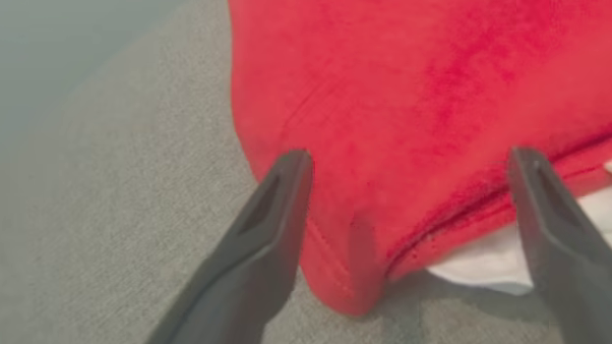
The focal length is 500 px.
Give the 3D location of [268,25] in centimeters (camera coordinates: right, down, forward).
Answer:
(-1.2, -4.4, 15.4)

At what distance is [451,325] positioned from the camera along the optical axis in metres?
0.131

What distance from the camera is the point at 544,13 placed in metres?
0.121

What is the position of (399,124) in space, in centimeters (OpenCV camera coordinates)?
(2.3, -1.1, 12.5)

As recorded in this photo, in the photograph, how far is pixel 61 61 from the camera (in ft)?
1.832

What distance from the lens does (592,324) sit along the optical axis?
65 millimetres

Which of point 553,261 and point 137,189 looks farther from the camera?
point 137,189

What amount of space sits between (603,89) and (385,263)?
6.6 centimetres

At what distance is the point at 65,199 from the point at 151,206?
6.4 centimetres

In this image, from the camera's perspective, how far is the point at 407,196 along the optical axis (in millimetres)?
121

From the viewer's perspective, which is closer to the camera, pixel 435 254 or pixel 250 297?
pixel 250 297

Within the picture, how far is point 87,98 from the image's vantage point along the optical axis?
0.316 meters

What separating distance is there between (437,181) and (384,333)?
4.8 centimetres

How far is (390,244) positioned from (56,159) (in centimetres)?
22.7

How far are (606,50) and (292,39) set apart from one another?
0.287ft

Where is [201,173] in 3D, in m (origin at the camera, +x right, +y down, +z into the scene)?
(-0.040, 0.000, 0.215)

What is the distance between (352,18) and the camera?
0.465 ft

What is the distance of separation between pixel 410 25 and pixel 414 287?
72 millimetres

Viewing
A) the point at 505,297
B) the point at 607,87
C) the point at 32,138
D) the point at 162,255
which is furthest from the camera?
the point at 32,138

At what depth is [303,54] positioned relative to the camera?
14.6 cm

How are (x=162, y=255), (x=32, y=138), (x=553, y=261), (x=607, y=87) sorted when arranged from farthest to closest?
(x=32, y=138)
(x=162, y=255)
(x=607, y=87)
(x=553, y=261)

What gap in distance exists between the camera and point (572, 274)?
2.78 inches

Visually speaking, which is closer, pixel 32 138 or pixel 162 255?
pixel 162 255
